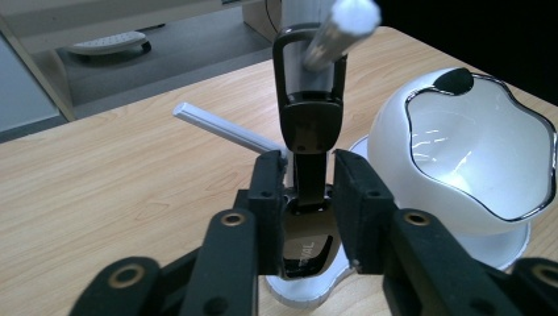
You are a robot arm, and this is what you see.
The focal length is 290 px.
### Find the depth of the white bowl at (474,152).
About 26.1 centimeters.

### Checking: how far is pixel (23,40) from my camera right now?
About 101.5 centimeters.

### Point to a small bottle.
I can't spot any small bottle.

